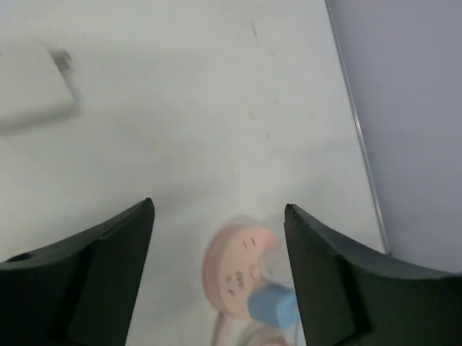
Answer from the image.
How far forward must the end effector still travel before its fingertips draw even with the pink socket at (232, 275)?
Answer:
Roughly 2.3 centimetres.
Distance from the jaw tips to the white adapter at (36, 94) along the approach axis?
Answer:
Roughly 9.3 centimetres.
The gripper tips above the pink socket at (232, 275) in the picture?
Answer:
Yes.
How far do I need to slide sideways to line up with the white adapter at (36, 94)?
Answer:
Left by 13.7 centimetres.
